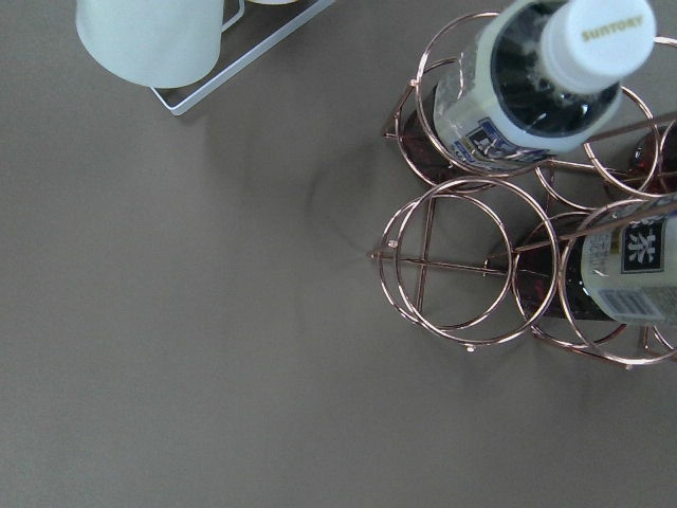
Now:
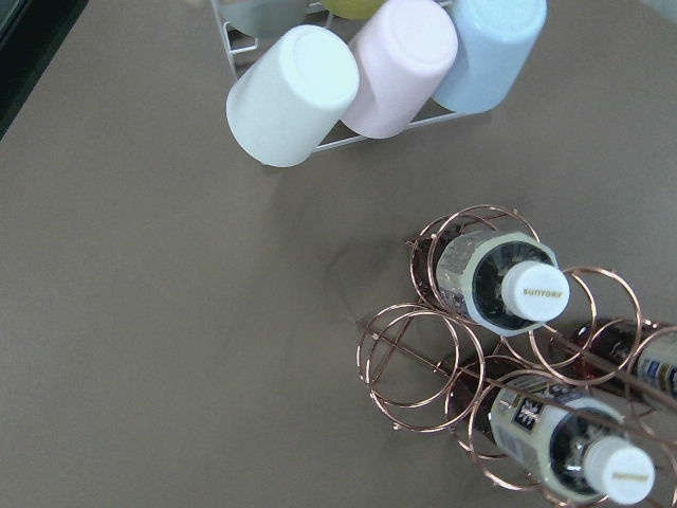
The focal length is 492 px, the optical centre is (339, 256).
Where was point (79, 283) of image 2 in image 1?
[10, 295]
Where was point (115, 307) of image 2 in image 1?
[60, 315]
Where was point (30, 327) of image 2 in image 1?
out of view
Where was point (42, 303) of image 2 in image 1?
out of view
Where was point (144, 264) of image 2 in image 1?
[82, 256]
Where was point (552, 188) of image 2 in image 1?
hidden
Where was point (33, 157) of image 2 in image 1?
out of view
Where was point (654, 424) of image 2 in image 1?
out of view
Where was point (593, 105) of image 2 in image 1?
out of view
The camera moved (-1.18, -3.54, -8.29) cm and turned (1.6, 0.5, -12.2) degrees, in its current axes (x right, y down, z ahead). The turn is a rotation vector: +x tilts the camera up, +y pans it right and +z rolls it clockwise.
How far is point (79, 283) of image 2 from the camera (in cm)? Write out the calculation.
In image 1: (10, 295)
Lens distortion: small
Without the rotation = (10, 295) rotated by (-1.6, -0.5, 12.2) degrees = (1, 238)
Parallax in x = 1 - 79 = -78 px
Pixels from centre = 1 - 339 = -338 px
Depth = (focal length * move right - pixels from centre * move ahead) / parallax = (492 * (-1.18) - (-338) * (-8.29)) / (-78) = (-580.56 - 2802.02) / (-78) = -3382.58 / (-78) = 43.4 cm
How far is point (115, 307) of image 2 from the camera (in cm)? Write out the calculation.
In image 1: (60, 315)
Lens distortion: small
Without the rotation = (60, 315) rotated by (-1.6, -0.5, 12.2) degrees = (46, 268)
Parallax in x = 46 - 115 = -69 px
Pixels from centre = 46 - 339 = -293 px
Depth = (focal length * move right - pixels from centre * move ahead) / parallax = (492 * (-1.18) - (-293) * (-8.29)) / (-69) = (-580.56 - 2428.97) / (-69) = -3009.53 / (-69) = 43.6 cm
